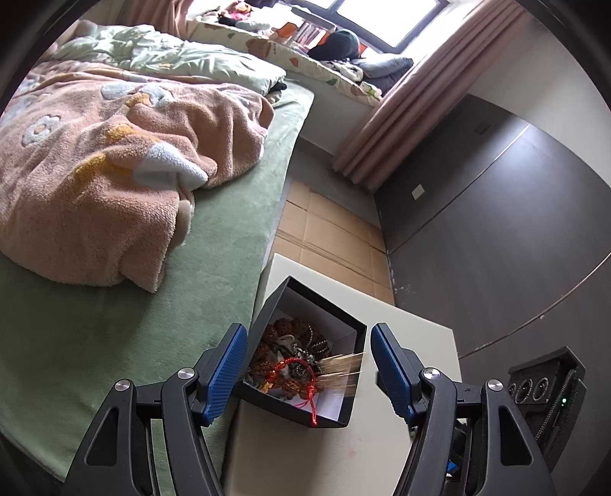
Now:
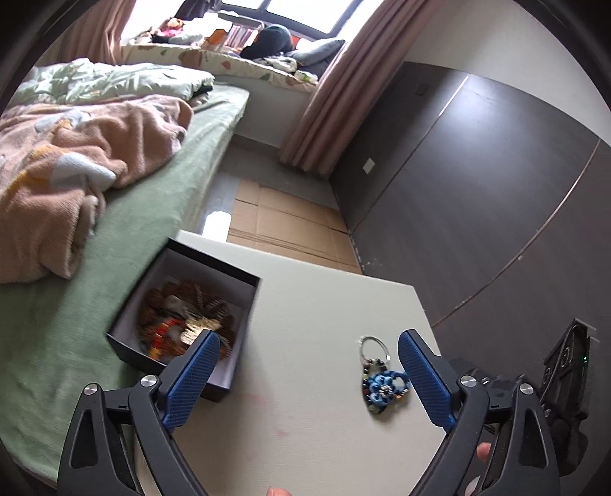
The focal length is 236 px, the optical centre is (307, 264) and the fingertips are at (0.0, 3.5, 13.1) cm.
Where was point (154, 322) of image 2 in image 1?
[267, 357]
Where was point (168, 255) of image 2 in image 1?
[285, 292]
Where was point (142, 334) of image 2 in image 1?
[256, 369]
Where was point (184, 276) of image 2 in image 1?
[295, 313]
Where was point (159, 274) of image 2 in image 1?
[275, 311]
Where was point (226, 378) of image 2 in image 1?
[330, 410]
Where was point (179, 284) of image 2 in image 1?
[292, 321]
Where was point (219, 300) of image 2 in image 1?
[324, 339]
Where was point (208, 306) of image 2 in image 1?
[315, 345]
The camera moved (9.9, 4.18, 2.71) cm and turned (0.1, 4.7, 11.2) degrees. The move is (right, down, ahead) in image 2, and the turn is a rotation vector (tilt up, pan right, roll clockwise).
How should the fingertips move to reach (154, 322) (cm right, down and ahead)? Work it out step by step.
Same point in image 1: (267, 357)
Lens distortion: too large to triangulate
Depth by eye ≈ 17.0 cm
Right of the camera ≈ -13.3 cm
Down from the camera ≈ 5.0 cm
From the fingertips = (right, down, depth) - fingertips = (-13.3, 5.0, 17.0) - (0.0, 3.5, 13.1) = (-13.3, 1.5, 3.9) cm
Would the fingertips close on that exact spot? no
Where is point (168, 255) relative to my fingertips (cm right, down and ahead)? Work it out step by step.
Same point in image 1: (285, 292)
Lens distortion: too large to triangulate
Depth by eye ≈ 19.8 cm
Right of the camera ≈ -13.3 cm
Down from the camera ≈ -0.9 cm
From the fingertips = (right, down, depth) - fingertips = (-13.3, -0.9, 19.8) - (0.0, 3.5, 13.1) = (-13.3, -4.4, 6.7) cm
Would the fingertips close on that exact spot? no
